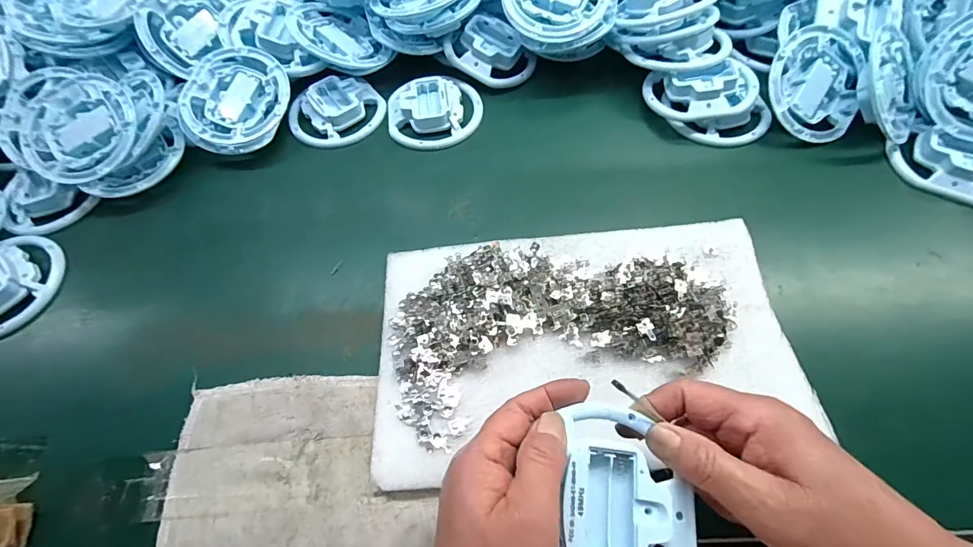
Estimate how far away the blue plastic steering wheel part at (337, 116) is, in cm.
46.8
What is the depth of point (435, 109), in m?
0.45
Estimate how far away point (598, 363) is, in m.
0.32
